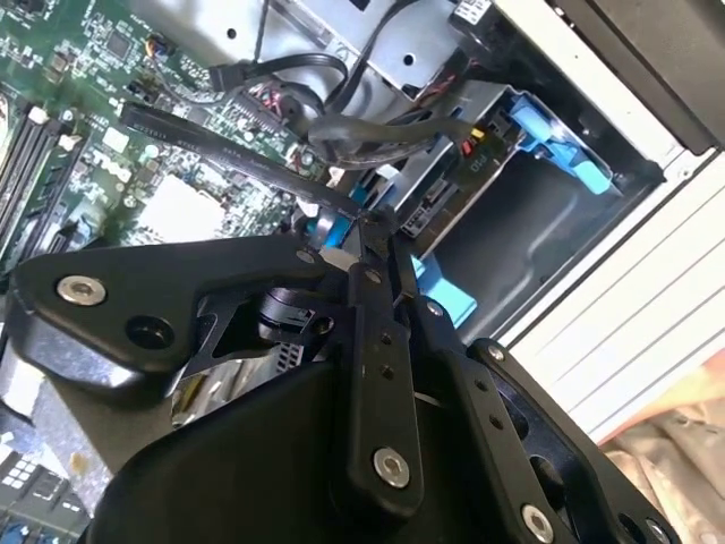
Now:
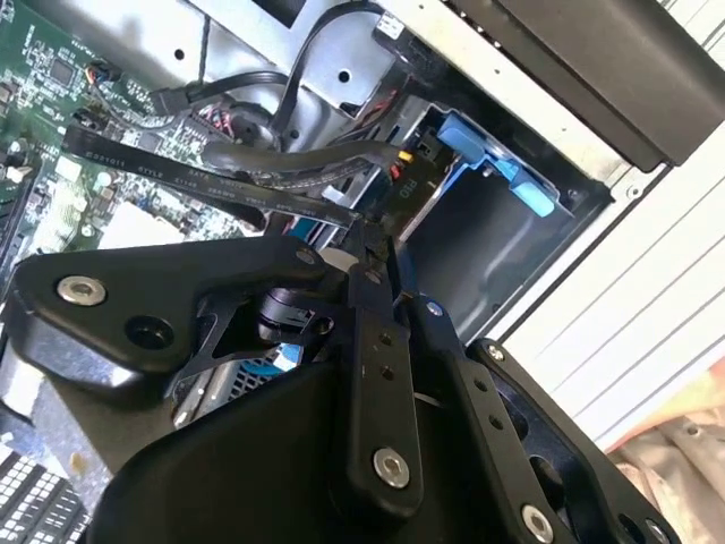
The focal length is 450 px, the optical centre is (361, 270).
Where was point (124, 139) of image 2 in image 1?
[173, 113]
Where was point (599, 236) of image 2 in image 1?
[649, 213]
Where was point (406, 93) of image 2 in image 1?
[464, 78]
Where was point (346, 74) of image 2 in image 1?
[410, 57]
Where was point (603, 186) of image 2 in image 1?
[656, 167]
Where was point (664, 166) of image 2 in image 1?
[713, 150]
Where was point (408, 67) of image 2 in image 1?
[478, 52]
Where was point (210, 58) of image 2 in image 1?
[264, 37]
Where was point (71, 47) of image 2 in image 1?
[130, 20]
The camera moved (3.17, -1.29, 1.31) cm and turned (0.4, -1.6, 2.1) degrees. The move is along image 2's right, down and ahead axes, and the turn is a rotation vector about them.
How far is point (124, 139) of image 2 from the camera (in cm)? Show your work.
Match in image 1: (173, 113)
Lens distortion: small
With the camera's turn undone = (173, 113) rotated by (-0.4, 1.6, -2.1) degrees = (183, 125)
Shift in x = 183 − 124 = 59 px
Pixels from centre = 183 − 361 = -178 px
Depth = (focal length × move right − pixels from centre × move ahead) ÷ shift = (450 × 3.17 − (-178) × 1.31) ÷ 59 = (1426.5 − (-233.18)) ÷ 59 = 1659.68 ÷ 59 = 28.1 cm
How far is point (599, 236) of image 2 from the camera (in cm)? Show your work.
Match in image 1: (649, 213)
Lens distortion: small
With the camera's turn undone = (649, 213) rotated by (-0.4, 1.6, -2.1) degrees = (664, 204)
Shift in x = 664 − 599 = 65 px
Pixels from centre = 664 − 361 = 303 px
Depth = (focal length × move right − pixels from centre × move ahead) ÷ shift = (450 × 3.17 − 303 × 1.31) ÷ 65 = (1426.5 − 396.93) ÷ 65 = 1029.57 ÷ 65 = 15.8 cm
